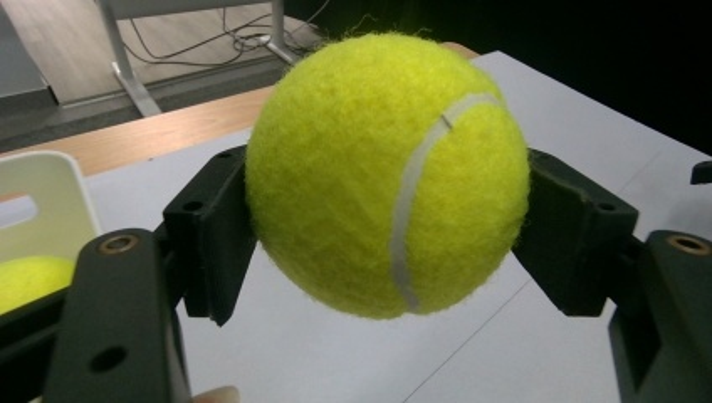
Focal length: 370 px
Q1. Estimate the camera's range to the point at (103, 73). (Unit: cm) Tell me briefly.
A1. Around 170.8 cm.

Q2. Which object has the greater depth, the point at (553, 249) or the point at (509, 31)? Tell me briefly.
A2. Looks like the point at (509, 31).

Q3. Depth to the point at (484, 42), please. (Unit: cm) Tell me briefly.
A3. About 129.2 cm from the camera.

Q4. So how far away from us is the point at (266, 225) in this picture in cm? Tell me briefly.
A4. Somewhere near 8.7 cm.

